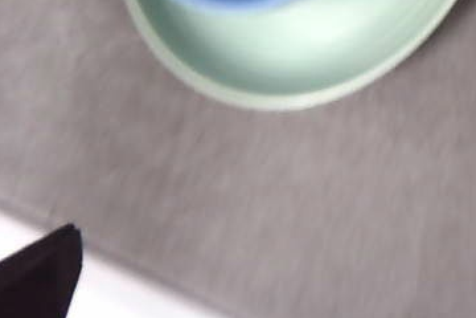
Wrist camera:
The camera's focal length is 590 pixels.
distance from fingertips to the plate at (299, 54)	18cm
